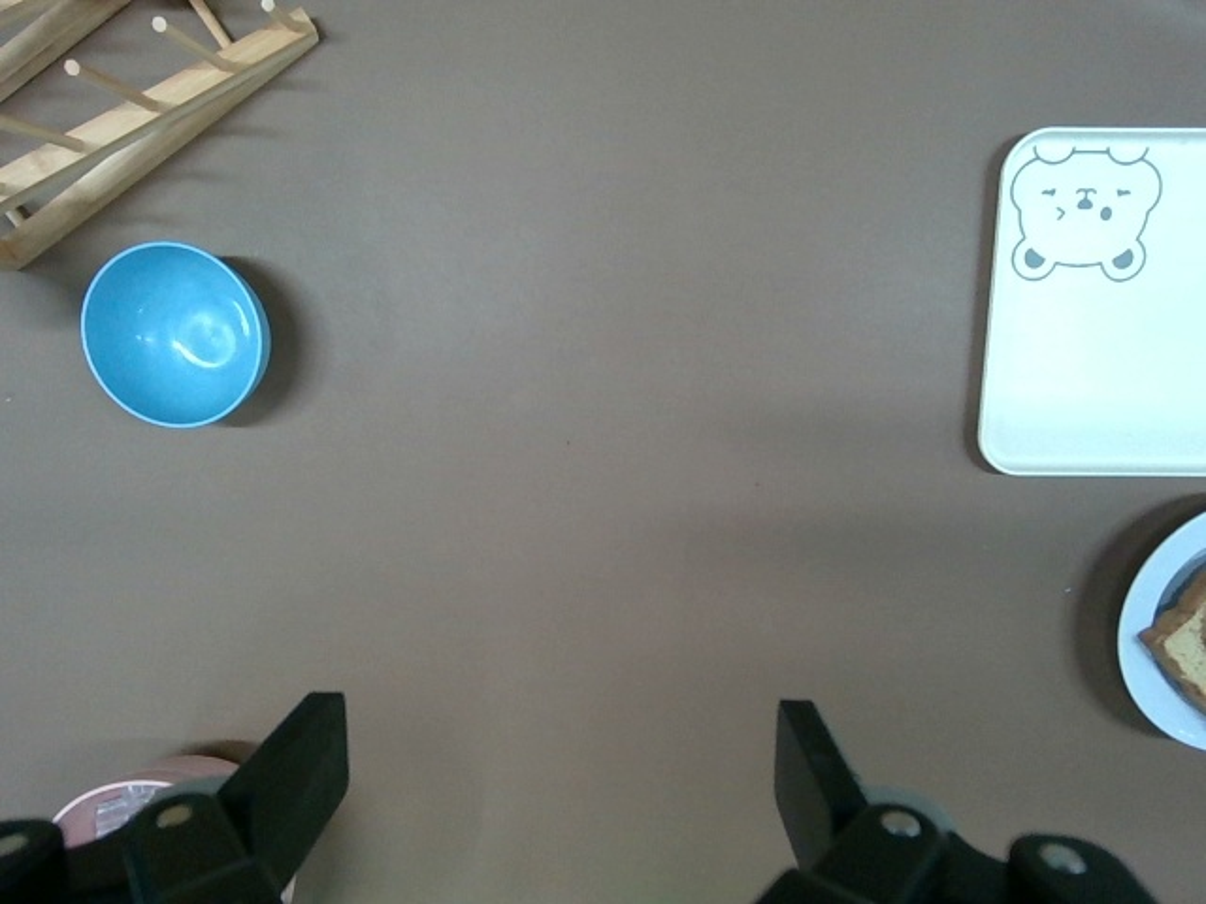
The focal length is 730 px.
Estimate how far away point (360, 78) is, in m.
0.552
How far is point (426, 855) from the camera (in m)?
0.654
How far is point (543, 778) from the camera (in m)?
0.641
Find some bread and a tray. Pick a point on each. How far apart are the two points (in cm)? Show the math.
Bread: at (1174, 639), depth ≈ 56.9 cm
Tray: at (1095, 356), depth ≈ 58.0 cm
Difference in the image plane ≈ 23.1 cm
Depth difference = 58.0 - 56.9 = 1.1 cm
Total distance = √(difference in the image plane² + depth difference²) = √(23.1² + 1.1²) = 23.1 cm
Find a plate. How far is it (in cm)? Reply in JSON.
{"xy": [1178, 556], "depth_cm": 58.0}
